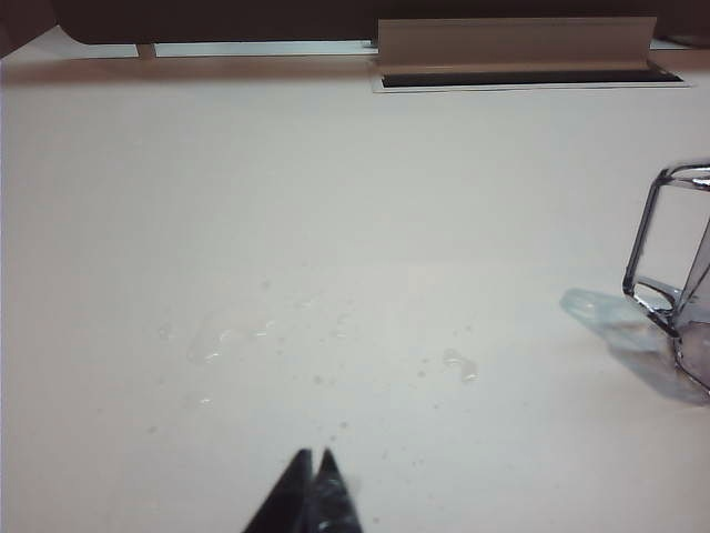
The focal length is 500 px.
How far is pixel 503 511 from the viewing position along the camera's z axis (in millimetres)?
208

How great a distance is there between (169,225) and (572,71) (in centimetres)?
54.2

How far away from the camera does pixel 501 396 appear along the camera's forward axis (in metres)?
0.252

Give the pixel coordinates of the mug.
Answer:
(679,293)

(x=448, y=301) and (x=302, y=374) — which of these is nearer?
(x=302, y=374)

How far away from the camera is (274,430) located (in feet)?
0.778

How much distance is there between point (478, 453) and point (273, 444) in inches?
3.68

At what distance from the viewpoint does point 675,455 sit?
0.746ft

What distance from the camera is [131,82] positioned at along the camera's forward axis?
619 millimetres

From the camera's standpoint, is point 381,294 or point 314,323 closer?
point 314,323

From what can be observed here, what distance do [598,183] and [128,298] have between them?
0.368m

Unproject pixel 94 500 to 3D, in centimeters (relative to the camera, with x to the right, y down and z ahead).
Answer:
(-11.3, 9.7, 21.1)

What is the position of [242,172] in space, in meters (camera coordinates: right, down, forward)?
(-0.106, -0.083, 0.438)

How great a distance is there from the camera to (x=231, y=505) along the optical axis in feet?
0.688

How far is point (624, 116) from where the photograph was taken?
0.535 meters

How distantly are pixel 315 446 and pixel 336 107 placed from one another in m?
0.415

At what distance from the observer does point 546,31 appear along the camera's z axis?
64.9 cm

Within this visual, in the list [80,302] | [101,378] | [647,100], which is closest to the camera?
[101,378]
